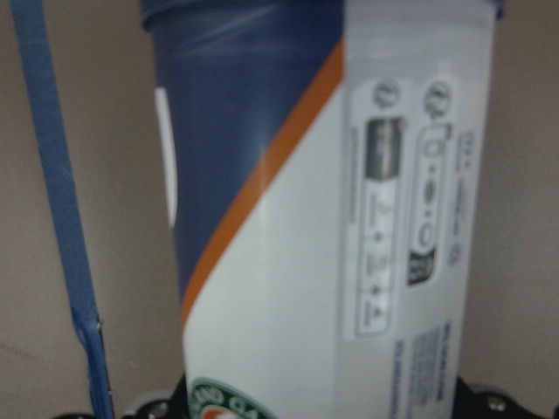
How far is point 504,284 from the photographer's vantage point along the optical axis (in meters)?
0.16

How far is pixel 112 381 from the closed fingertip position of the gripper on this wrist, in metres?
0.08

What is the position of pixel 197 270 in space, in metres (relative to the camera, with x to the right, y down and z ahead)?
(-0.017, 0.012, 0.082)

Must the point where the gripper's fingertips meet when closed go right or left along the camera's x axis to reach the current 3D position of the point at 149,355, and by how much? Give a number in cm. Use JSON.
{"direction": "left", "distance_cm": 6.4}

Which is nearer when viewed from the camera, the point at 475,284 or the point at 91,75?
the point at 91,75

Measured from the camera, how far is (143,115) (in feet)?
0.45

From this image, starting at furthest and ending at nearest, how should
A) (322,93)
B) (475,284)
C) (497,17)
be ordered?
(475,284)
(497,17)
(322,93)

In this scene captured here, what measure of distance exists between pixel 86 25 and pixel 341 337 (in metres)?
0.12

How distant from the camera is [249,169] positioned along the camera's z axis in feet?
0.23

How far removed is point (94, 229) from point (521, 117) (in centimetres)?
15.6

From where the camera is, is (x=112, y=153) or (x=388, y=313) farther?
(x=112, y=153)

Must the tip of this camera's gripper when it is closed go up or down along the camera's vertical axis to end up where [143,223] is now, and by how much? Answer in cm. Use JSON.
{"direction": "up", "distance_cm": 5.3}

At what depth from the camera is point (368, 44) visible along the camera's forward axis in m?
0.06

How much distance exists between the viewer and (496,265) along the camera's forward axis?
0.505ft

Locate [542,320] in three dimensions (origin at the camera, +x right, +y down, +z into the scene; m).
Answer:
(0.105, 0.044, 0.161)

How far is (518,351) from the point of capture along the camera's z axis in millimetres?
165

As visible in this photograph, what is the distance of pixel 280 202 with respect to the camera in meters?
0.07

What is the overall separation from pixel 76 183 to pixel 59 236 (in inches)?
0.83

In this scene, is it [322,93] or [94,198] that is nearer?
[322,93]

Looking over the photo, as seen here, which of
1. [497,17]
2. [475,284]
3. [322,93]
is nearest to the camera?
[322,93]

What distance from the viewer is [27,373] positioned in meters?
0.16

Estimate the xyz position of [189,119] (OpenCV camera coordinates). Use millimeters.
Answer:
(-16, -17, 74)

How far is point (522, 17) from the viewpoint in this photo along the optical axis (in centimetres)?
13.2

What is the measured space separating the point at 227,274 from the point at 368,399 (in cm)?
3.7

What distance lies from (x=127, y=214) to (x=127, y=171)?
0.62 inches

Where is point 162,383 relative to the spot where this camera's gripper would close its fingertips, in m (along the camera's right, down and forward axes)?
(-0.060, 0.013, 0.004)

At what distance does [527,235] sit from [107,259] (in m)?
0.16
